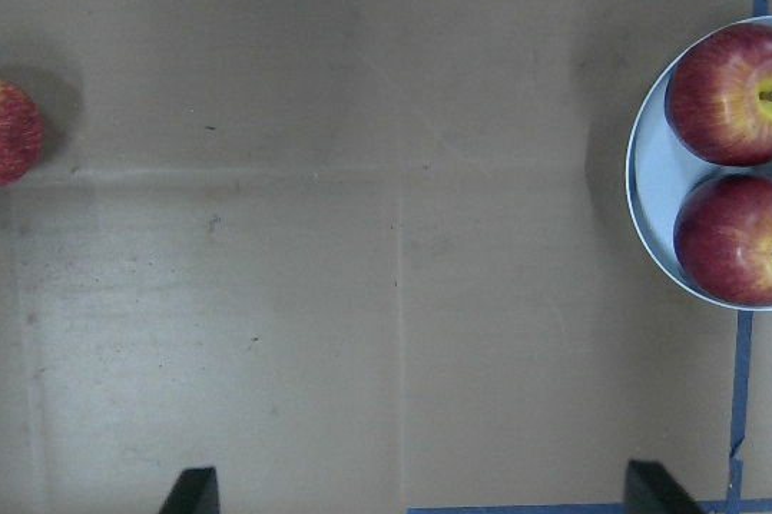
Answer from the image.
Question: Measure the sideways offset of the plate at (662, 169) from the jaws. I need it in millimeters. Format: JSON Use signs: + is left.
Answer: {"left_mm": -176}

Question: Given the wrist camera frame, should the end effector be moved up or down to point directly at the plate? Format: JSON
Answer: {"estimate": "up"}

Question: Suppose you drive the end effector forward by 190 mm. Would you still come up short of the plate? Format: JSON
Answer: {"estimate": true}

